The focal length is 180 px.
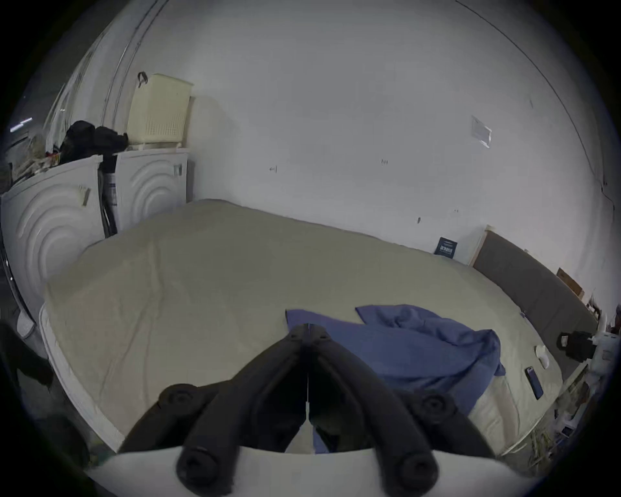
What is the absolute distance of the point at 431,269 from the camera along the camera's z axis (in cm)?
82.2

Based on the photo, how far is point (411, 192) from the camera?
1004 millimetres

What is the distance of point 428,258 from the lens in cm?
97.6

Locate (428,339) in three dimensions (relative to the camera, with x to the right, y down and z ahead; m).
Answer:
(0.277, 0.212, 0.343)

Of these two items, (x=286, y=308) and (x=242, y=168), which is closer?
(x=286, y=308)

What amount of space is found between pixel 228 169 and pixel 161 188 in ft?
1.49

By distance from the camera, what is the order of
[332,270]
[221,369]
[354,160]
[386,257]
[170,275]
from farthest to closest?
1. [354,160]
2. [386,257]
3. [332,270]
4. [170,275]
5. [221,369]

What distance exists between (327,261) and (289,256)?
139 mm

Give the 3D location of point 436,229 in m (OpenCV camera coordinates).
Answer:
(0.865, -0.134, 1.074)

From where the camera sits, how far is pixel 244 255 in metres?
0.58

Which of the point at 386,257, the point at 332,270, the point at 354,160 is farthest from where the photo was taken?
the point at 354,160

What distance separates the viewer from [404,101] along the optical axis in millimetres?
775

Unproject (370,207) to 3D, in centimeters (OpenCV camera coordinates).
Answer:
(36.9, -25.6, 107.8)

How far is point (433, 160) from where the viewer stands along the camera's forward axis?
897 mm

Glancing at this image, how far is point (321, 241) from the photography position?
846mm

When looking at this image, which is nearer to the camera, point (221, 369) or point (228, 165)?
point (221, 369)

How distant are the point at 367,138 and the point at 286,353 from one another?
113.8 cm

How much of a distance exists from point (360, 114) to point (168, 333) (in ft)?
4.11

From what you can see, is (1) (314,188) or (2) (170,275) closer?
(2) (170,275)

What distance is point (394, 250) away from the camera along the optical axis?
0.95 metres

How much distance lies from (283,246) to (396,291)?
45.1 centimetres

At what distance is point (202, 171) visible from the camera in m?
1.10

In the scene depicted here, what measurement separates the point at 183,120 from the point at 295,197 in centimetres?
99.6
